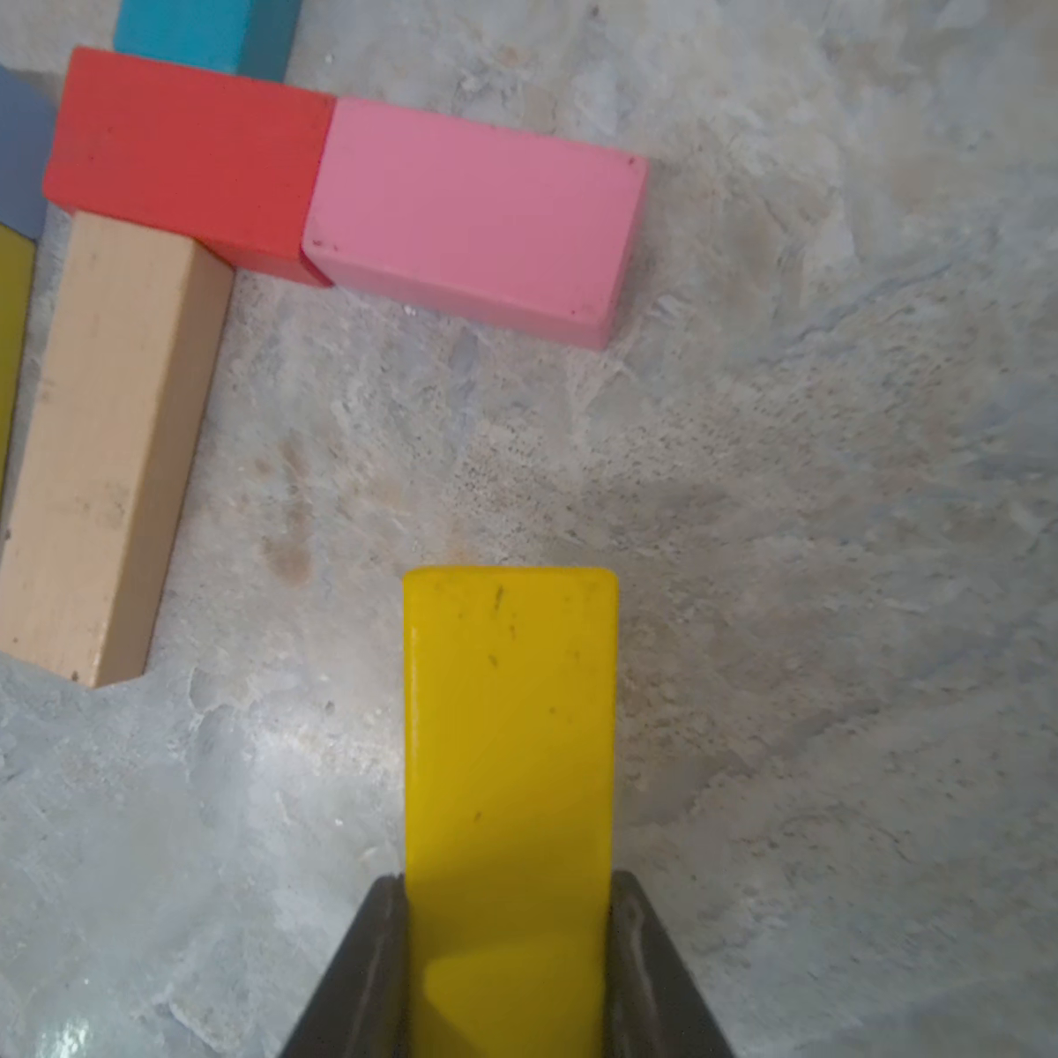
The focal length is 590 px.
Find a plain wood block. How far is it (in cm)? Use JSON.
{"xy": [146, 288], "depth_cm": 12.2}
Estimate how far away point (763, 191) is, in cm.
11.4
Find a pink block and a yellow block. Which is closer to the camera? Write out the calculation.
Pink block: at (464, 218), depth ≈ 10.9 cm
Yellow block: at (510, 648), depth ≈ 8.0 cm
Comparison: 8.0 < 10.9
Answer: yellow block
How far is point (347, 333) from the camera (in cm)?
12.9
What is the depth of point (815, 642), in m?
0.114
